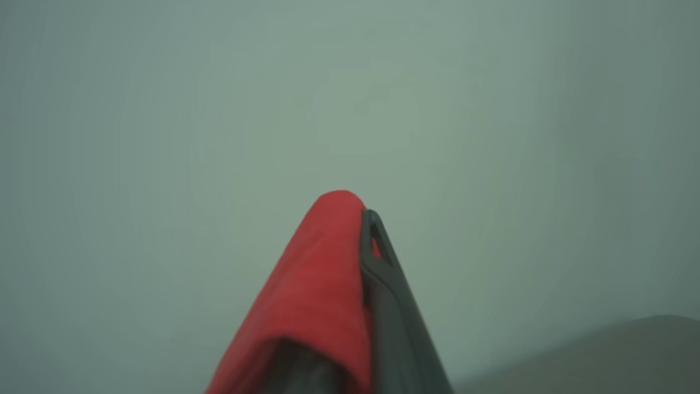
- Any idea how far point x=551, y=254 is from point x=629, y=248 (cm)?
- 24.0 cm
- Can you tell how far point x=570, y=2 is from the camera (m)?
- 0.487 m
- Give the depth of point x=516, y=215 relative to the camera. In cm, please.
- 52.7 cm
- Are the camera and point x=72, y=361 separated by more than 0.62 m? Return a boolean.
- False
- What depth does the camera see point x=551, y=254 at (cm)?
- 56.5 cm
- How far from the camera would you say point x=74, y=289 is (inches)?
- 15.4 in
